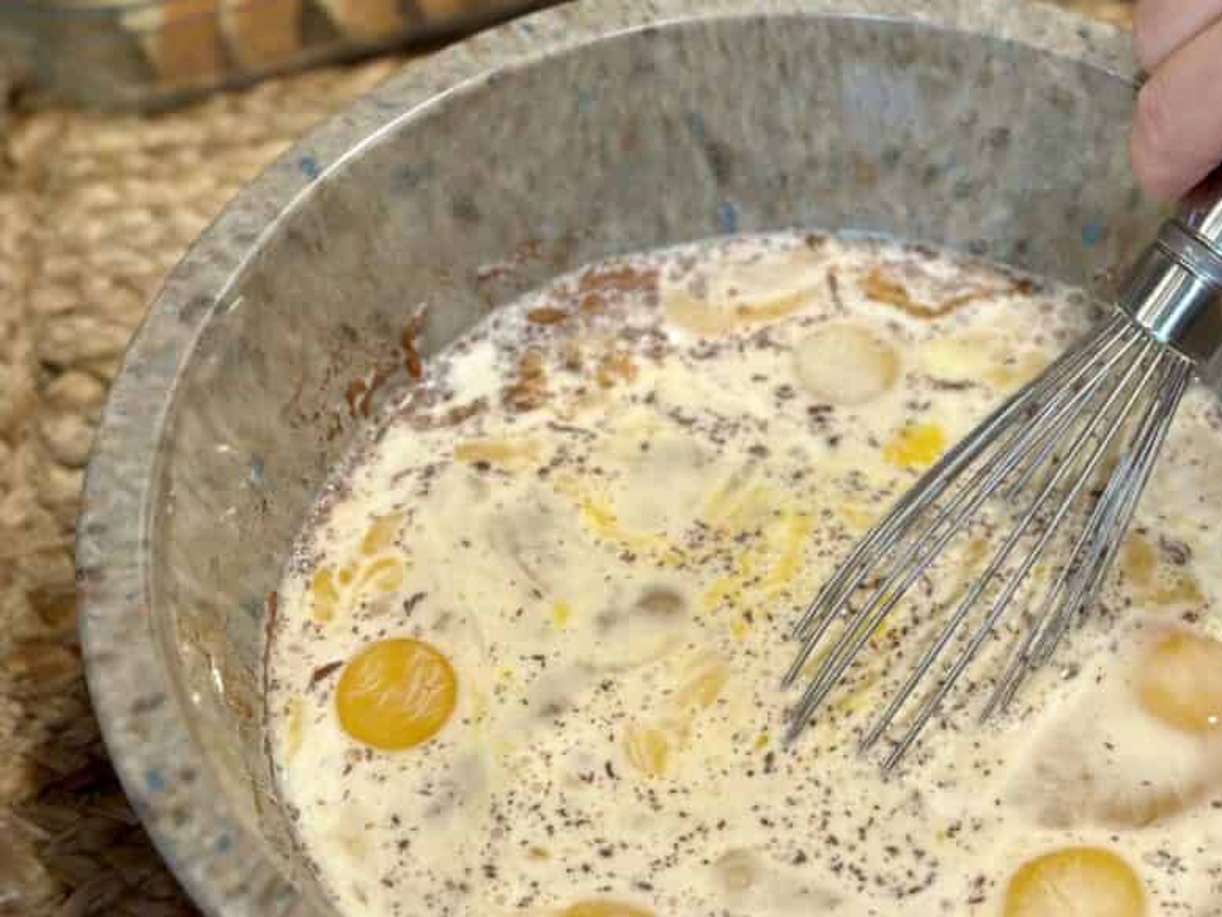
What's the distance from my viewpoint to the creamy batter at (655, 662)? 24.6 in, roughly.
